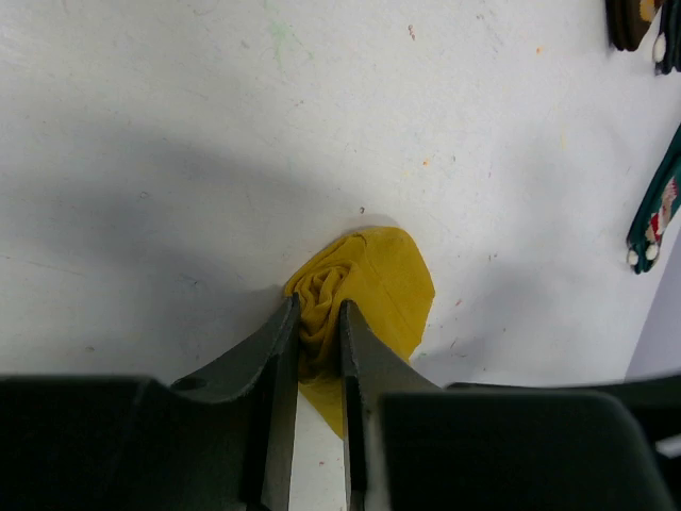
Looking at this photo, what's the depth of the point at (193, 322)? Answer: The point at (193, 322) sits about 14.1 centimeters away.
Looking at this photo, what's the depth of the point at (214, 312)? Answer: The point at (214, 312) sits about 14.6 centimeters away.
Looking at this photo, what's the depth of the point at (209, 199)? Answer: The point at (209, 199) sits about 13.4 centimeters away.
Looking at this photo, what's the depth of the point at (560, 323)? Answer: The point at (560, 323) sits about 36.6 centimeters away.
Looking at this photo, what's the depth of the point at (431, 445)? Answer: The point at (431, 445) sits about 3.1 centimeters away.
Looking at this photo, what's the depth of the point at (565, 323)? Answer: The point at (565, 323) sits about 37.6 centimeters away.
